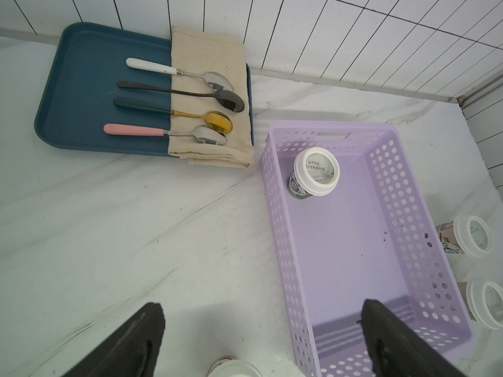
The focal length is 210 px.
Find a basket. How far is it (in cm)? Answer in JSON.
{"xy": [357, 245], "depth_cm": 38.0}
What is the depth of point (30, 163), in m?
0.282
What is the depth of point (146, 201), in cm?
30.7
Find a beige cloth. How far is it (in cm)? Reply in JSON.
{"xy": [202, 52], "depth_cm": 38.4}
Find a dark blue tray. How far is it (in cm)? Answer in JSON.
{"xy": [77, 107], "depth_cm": 31.7}
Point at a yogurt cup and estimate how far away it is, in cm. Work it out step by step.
Pixel: (313, 177)
Edges: (294, 167), (336, 183)
Size in the image = √((336 - 294)² + (183 - 167)²) = 45 px
True size ≈ 6.6 cm
Distance = focal length · true size / size in the image = 210 · 6.6 / 45 = 30.8 cm
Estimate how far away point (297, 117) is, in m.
0.440
